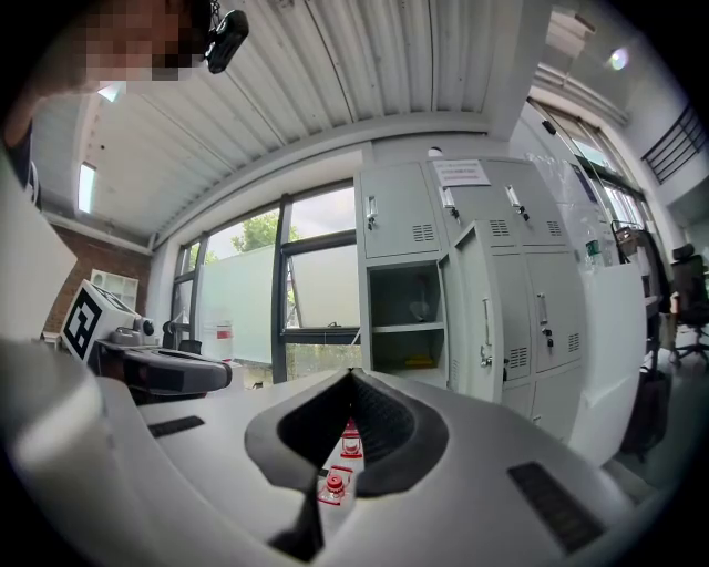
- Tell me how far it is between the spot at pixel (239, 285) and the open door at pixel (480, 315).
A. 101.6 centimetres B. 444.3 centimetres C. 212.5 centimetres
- C
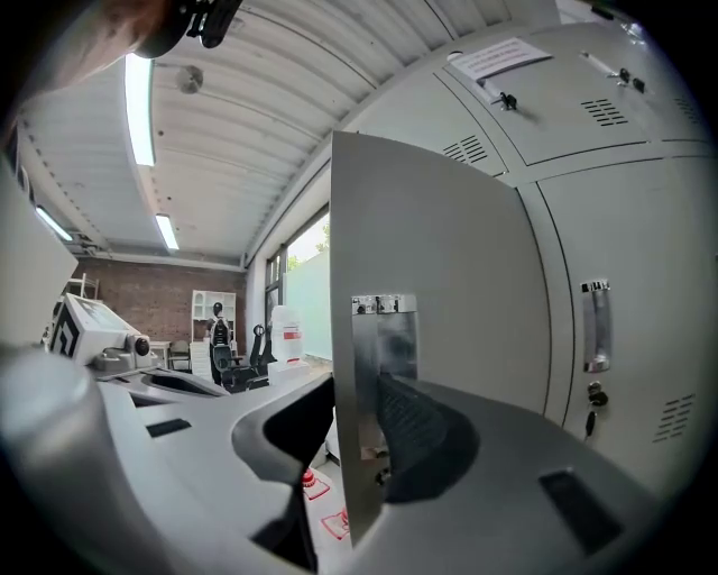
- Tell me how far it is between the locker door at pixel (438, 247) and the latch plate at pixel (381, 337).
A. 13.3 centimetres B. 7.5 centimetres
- B
